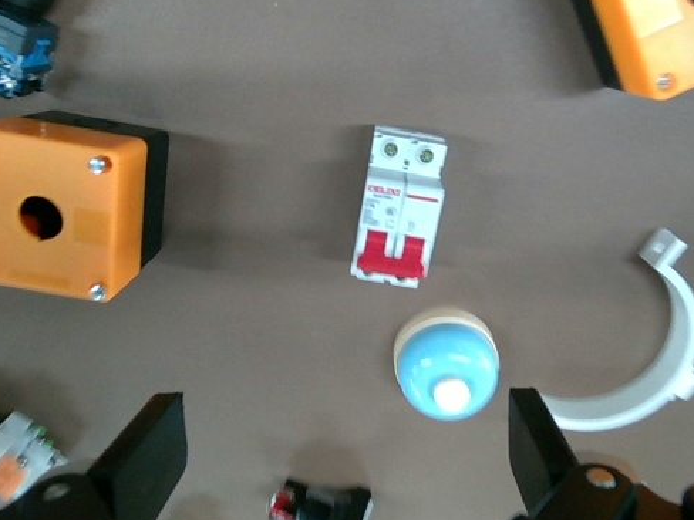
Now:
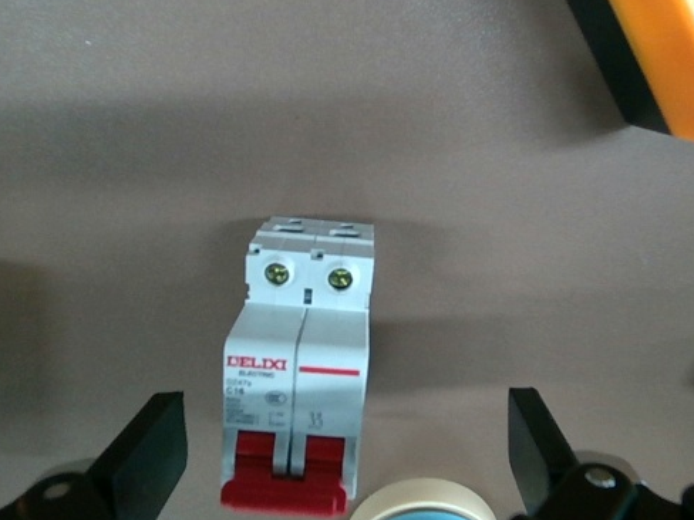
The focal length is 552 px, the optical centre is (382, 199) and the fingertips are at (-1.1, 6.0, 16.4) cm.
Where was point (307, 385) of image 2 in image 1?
[409, 206]
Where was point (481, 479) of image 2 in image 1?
[488, 314]
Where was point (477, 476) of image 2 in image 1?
[486, 312]
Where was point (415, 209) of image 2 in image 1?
[467, 128]
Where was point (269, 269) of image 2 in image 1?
[386, 146]
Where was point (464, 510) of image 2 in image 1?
[479, 328]
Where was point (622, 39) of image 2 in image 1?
[600, 33]
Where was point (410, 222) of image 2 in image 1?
[462, 136]
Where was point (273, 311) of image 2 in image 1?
[387, 171]
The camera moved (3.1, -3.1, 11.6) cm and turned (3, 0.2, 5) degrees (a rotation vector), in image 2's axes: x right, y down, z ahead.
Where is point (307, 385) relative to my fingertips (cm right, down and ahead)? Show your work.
In image 1: (409, 206)
Lens distortion: small
Without the rotation = (409, 206) rotated by (-3, -0.2, -5) degrees = (409, 233)
Parallax in y = 233 - 385 = -152 px
Pixels from centre = 233 - 199 = 34 px
Depth = (focal length * move down - pixels from centre * move ahead) / parallax = (552 * (-3.1) - 34 * 11.6) / (-152) = (-1711.2 - 394.4) / (-152) = -2105.6 / (-152) = 13.9 cm
Right of the camera = (x - centre x) * depth / focal length = (307 - 382) * 13.9 / 552 = -1.9 cm
Down from the camera = (y - centre y) * depth / focal length = (385 - 199) * 13.9 / 552 = 4.7 cm
From the fingertips = (right, down, depth) - fingertips = (-1.9, 4.7, 13.9) - (-1.1, 6.0, 16.4) = (-0.8, -1.3, -2.5) cm
Would closing now pinch that exact spot? maybe
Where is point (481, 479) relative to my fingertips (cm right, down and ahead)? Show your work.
In image 1: (488, 314)
Lens distortion: small
Without the rotation = (488, 314) rotated by (-3, -0.2, -5) degrees = (498, 335)
Parallax in y = 335 - 479 = -144 px
Pixels from centre = 335 - 199 = 136 px
Depth = (focal length * move down - pixels from centre * move ahead) / parallax = (552 * (-3.1) - 136 * 11.6) / (-144) = (-1711.2 - 1577.6) / (-144) = -3288.8 / (-144) = 22.8 cm
Right of the camera = (x - centre x) * depth / focal length = (481 - 382) * 22.8 / 552 = 4.1 cm
Down from the camera = (y - centre y) * depth / focal length = (479 - 199) * 22.8 / 552 = 11.6 cm
From the fingertips = (right, down, depth) - fingertips = (4.1, 11.6, 22.8) - (-1.1, 6.0, 16.4) = (5.2, 5.6, 6.4) cm
Would closing now pinch that exact spot? no
